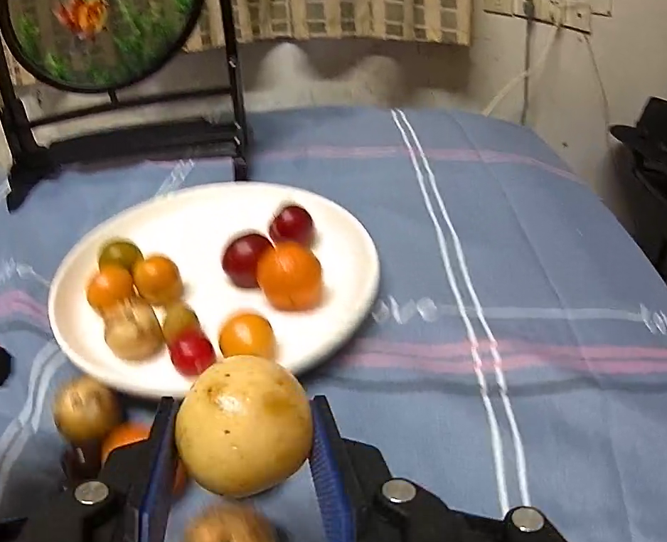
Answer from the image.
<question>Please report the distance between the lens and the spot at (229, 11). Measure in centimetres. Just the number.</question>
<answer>45</answer>
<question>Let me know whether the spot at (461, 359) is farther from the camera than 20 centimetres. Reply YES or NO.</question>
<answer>YES.</answer>
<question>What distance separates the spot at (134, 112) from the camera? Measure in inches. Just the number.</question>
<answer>44</answer>
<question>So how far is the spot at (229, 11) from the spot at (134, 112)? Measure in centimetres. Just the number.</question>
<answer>83</answer>
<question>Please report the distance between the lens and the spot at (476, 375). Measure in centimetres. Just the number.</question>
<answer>27</answer>
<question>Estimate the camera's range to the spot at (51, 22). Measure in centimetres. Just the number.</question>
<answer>42</answer>
